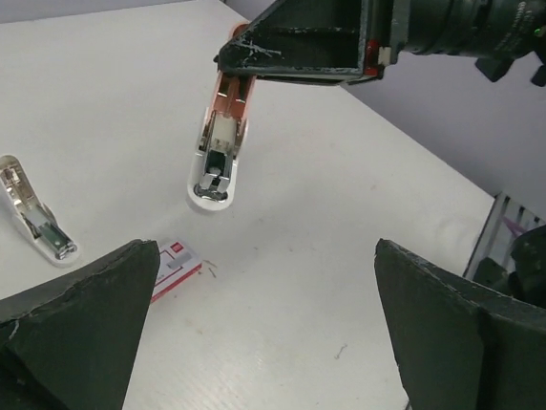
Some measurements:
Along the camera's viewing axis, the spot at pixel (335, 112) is 0.67 meters out.
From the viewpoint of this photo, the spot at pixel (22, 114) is 0.42 meters away.
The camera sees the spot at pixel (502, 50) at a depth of 0.24 meters.
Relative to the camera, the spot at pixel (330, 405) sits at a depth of 0.34 meters.
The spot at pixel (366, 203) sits 0.54 meters from the camera.
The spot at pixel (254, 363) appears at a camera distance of 0.34 meters.
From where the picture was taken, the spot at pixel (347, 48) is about 0.21 meters away.
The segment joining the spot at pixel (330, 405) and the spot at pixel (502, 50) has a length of 0.31 meters.
